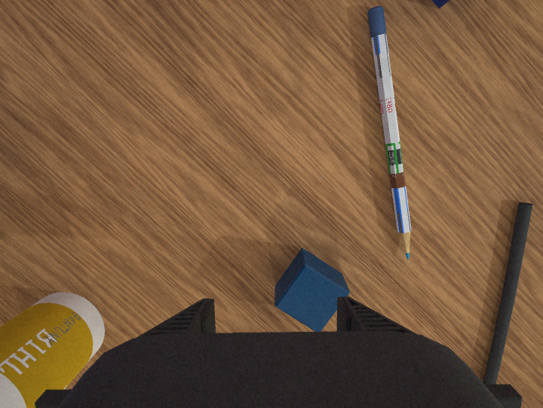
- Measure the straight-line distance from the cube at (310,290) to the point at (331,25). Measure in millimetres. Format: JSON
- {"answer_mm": 144}
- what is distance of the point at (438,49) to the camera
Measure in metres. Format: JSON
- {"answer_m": 0.197}
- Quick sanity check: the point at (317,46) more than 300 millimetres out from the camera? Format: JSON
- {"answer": false}
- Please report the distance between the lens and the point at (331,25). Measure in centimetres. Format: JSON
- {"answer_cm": 19.6}
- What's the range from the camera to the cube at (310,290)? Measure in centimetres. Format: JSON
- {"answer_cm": 19.3}
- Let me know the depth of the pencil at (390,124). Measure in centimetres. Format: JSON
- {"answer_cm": 19.7}
